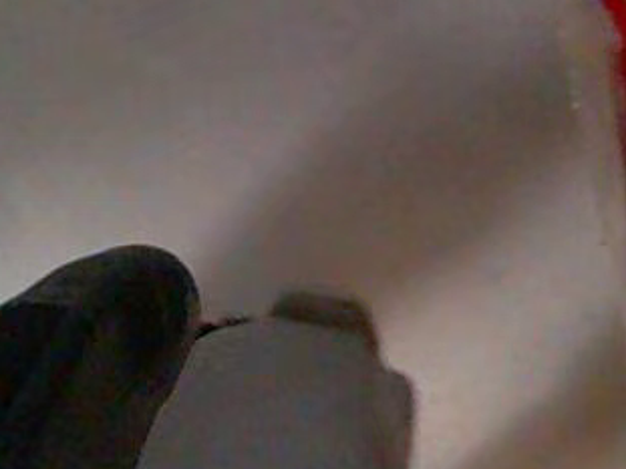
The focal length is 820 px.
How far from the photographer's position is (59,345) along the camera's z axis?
7.3cm

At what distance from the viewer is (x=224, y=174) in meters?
0.55

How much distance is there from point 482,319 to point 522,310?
2.8cm

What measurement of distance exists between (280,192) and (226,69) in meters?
0.09

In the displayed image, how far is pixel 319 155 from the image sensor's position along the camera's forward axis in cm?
55.1

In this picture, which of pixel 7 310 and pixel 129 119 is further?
pixel 129 119

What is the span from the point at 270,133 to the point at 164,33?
101 mm

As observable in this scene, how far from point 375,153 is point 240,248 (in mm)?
111

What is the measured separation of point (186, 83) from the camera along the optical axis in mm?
558

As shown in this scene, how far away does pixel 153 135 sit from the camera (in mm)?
557

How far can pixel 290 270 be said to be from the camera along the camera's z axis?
21.51 inches

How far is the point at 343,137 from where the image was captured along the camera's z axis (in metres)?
0.55

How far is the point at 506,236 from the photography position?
1.782 feet

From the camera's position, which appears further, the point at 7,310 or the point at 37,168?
the point at 37,168

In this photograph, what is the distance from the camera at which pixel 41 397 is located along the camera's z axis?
0.224 ft

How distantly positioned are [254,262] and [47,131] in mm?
166

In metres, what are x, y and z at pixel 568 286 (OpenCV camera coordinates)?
(0.172, 0.036, 0.538)

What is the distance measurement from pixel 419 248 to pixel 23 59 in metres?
0.30

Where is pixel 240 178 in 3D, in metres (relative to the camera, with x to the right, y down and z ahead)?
(-0.048, -0.038, 0.552)

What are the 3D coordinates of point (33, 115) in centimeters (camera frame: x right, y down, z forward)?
(-18.8, -8.0, 56.2)
